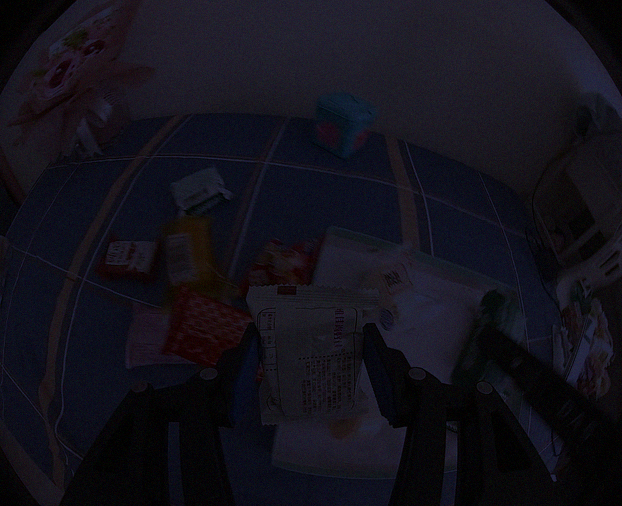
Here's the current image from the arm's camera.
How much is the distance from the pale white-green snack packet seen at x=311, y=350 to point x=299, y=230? 18.0 cm
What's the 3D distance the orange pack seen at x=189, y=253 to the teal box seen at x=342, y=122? 26.2 cm
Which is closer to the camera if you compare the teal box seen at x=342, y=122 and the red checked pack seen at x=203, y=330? the red checked pack
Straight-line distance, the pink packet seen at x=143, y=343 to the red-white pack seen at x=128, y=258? 9.8 cm
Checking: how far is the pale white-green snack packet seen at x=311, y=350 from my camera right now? 10.8 cm
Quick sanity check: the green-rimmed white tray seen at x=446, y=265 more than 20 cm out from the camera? yes
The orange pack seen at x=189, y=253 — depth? 19.0 cm
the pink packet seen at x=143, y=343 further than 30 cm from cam no
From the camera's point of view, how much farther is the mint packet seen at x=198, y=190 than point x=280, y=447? 8.3 cm
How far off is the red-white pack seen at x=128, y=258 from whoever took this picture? 20.1 cm
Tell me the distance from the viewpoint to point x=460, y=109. 34.0 cm
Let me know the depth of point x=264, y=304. 11.2 cm
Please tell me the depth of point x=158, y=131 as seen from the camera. 33.7 cm
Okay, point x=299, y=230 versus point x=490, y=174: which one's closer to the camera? point x=299, y=230
